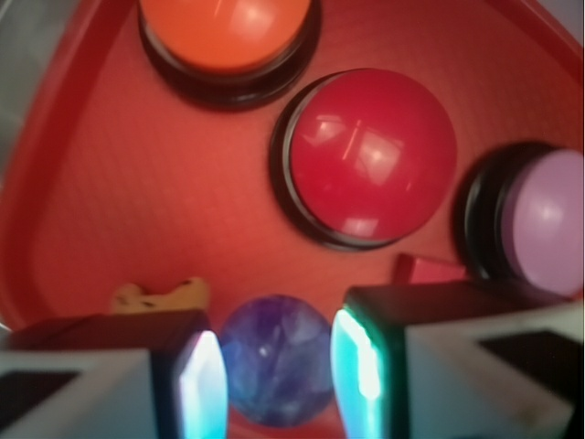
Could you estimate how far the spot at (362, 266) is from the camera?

Approx. 16 cm

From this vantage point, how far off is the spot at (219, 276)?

Approx. 16 cm

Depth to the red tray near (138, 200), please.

Approx. 15 cm

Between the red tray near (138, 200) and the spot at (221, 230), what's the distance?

Approx. 5 cm

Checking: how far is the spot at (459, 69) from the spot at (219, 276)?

Approx. 17 cm

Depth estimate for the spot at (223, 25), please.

Approx. 11 cm

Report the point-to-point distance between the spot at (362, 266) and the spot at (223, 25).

Approx. 13 cm

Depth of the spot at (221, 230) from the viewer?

Approx. 16 cm

